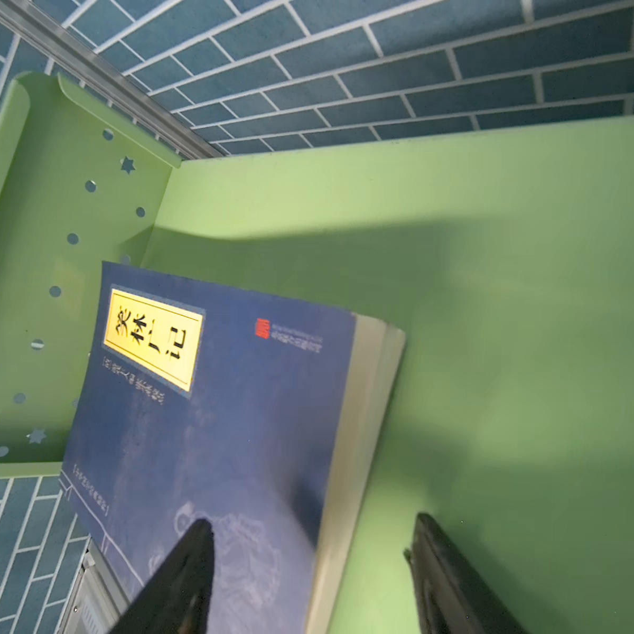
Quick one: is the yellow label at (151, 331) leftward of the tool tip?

Yes.

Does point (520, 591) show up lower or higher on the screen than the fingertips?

Lower.

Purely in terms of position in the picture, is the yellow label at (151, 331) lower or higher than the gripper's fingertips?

Higher.

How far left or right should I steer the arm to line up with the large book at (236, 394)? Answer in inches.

Left: 0.9 inches.

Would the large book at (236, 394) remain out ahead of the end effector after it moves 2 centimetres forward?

Yes.

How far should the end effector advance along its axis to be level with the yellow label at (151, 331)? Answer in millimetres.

95 millimetres.

